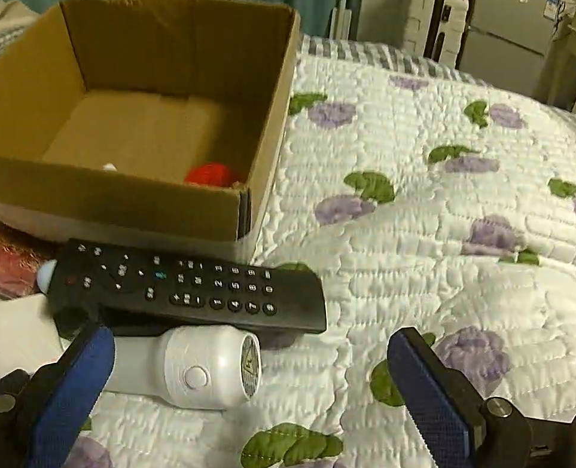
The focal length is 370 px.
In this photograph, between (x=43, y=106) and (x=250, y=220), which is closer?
(x=250, y=220)

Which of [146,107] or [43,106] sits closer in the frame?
[43,106]

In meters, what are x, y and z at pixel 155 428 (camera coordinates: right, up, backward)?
(-0.063, -0.097, -0.156)

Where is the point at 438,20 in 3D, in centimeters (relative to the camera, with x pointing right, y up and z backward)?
(66.0, 89.0, -128.4)

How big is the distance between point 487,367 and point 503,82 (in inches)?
67.81

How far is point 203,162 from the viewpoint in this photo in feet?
0.948

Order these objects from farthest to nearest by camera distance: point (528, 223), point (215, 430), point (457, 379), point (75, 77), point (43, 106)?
1. point (75, 77)
2. point (43, 106)
3. point (528, 223)
4. point (215, 430)
5. point (457, 379)

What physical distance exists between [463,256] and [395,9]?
6.341ft

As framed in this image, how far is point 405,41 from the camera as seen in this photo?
4.599ft

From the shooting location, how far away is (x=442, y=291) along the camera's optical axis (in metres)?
0.213

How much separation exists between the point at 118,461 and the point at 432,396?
0.469ft

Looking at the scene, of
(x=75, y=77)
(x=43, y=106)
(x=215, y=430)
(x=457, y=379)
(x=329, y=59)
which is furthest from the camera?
(x=329, y=59)

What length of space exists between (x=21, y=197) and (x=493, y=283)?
0.924 feet

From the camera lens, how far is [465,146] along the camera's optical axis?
303 mm

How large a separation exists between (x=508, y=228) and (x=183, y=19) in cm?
29.4

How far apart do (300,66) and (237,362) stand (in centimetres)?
32.3

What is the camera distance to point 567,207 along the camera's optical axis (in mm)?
230

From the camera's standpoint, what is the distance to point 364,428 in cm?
15.6

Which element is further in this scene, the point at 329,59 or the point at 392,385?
the point at 329,59

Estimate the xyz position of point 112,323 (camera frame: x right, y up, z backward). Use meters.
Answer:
(-0.095, -0.050, -0.183)

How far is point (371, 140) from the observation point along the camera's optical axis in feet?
1.029

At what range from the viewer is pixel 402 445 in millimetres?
140

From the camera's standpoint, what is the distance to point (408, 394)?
0.309ft
